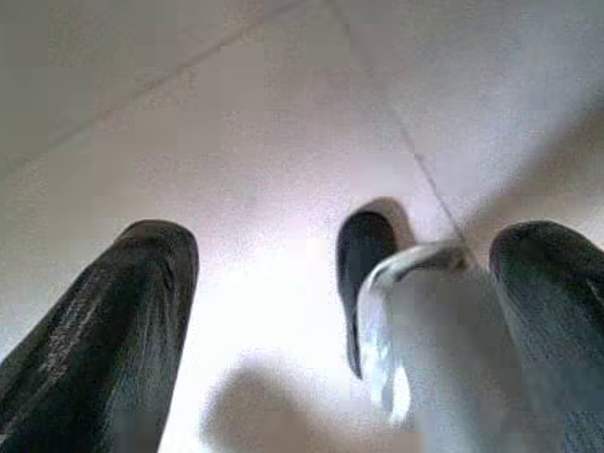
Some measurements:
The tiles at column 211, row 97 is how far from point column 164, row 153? 85 mm.
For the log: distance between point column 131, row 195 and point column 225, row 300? 165 mm.
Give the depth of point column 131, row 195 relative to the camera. 639 mm.
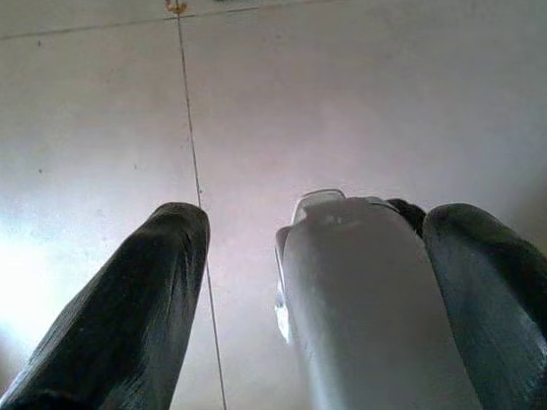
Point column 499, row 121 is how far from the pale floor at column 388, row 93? 146 mm.
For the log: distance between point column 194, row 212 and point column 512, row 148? 515 mm.
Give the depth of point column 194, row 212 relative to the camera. 96 mm.
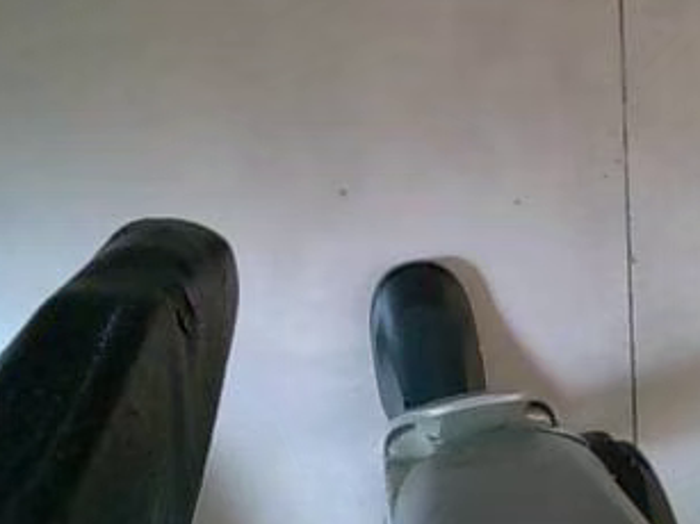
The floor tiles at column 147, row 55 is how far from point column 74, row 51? 48 mm.
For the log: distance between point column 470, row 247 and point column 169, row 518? 553 mm.
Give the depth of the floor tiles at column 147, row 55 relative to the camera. 623 mm.
